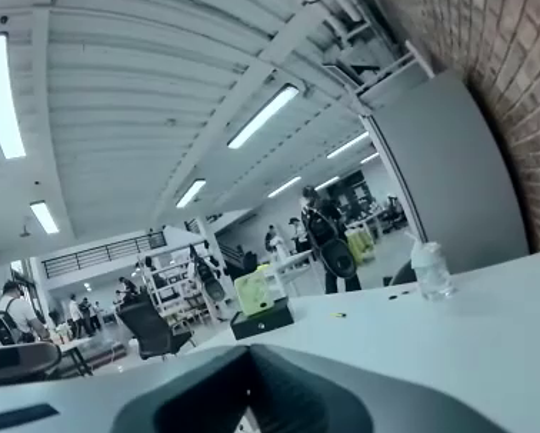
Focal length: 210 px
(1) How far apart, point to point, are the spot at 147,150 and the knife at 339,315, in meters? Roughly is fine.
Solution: About 3.14 m.
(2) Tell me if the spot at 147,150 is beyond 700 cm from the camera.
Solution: No.
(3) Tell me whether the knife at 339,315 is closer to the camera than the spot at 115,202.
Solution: Yes.
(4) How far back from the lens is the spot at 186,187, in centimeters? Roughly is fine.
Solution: About 407 cm.
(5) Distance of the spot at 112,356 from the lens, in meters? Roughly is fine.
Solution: About 3.02 m.
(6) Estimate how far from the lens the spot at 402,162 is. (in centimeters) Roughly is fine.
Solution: About 103 cm.
